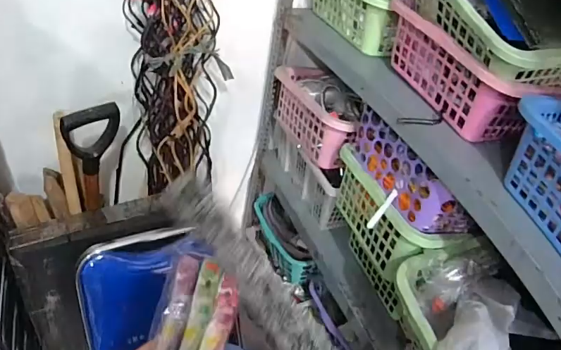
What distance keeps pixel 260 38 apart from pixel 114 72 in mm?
385

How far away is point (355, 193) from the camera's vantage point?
2.872 feet

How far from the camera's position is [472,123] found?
66.4cm

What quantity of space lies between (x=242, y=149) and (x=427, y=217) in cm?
73.3

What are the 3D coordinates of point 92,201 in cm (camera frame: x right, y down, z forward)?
(-45.6, 6.0, 97.9)

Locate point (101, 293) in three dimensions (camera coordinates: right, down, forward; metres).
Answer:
(-0.359, 0.237, 0.796)

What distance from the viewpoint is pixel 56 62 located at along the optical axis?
0.910m

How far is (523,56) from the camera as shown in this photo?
517mm

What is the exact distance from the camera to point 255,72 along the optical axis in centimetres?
116.7

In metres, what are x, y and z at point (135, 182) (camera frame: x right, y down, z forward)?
(-0.402, 0.018, 1.155)

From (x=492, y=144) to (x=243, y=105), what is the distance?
73.3cm

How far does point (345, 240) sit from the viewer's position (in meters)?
1.059

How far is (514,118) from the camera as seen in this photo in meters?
0.665

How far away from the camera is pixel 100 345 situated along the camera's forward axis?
2.673 ft

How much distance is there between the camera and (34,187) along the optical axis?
1.117m
